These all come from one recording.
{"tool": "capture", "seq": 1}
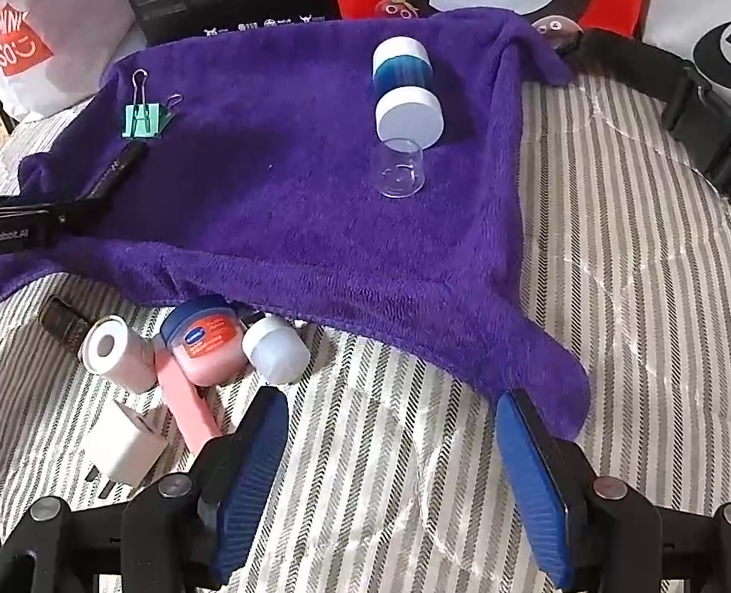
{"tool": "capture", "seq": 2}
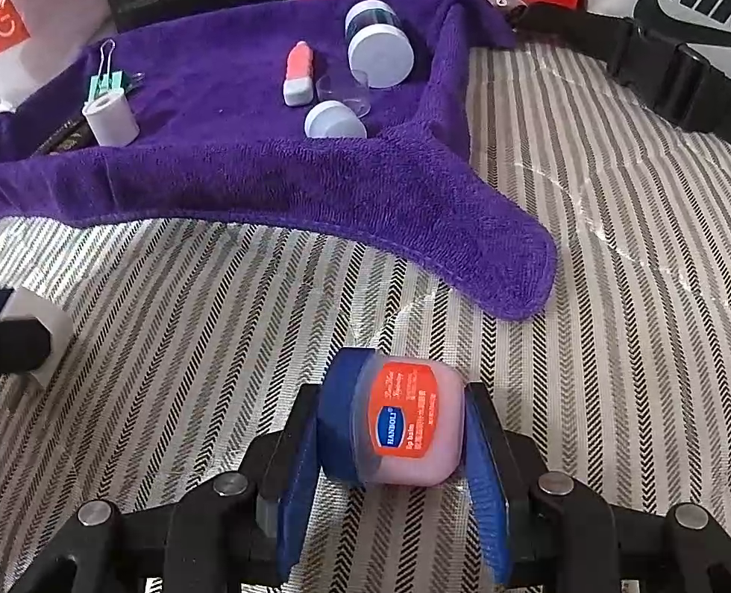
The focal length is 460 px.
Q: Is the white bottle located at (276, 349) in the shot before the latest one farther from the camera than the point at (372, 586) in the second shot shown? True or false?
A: True.
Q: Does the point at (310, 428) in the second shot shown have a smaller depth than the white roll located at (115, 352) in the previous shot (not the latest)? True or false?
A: True.
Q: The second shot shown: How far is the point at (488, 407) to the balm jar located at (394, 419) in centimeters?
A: 2.3
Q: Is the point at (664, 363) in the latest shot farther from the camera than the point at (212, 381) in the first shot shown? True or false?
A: False.
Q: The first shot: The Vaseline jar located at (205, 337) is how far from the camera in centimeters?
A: 19.2
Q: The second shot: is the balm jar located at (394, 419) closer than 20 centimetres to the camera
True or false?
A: True.
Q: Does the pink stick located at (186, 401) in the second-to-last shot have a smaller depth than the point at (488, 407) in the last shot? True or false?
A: False.
